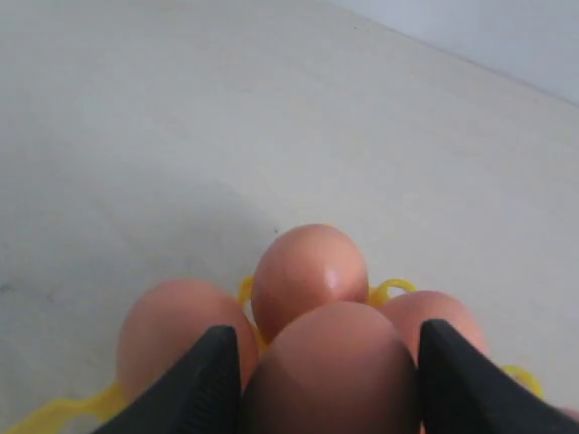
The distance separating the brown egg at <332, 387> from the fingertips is 20 millimetres.
